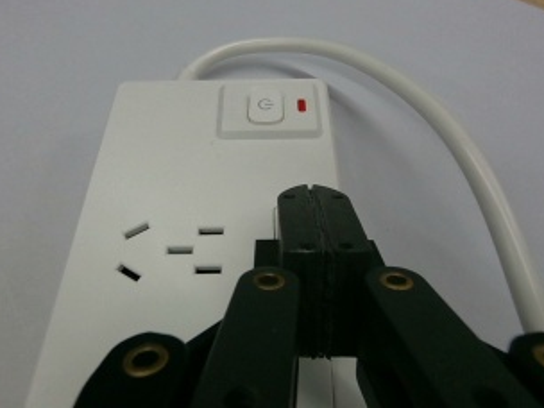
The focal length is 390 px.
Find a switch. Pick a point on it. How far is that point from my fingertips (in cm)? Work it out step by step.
Where the fingertips would meet: pixel (307, 215), depth ~ 11.2 cm
Switch: pixel (267, 111), depth ~ 14.6 cm
Ahead = object depth - fingertip depth = 14.6 - 11.2 = 3.4 cm
Right of the fingertips ~ -1.2 cm
Down from the fingertips ~ -3.7 cm
Total distance = sqrt(ahead**2 + right**2 + down**2) = sqrt(3.4**2 + (-1.2)**2 + (-3.7)**2) = 5.2 cm
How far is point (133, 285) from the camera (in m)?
0.111
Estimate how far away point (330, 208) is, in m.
0.090
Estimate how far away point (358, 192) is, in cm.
15.9
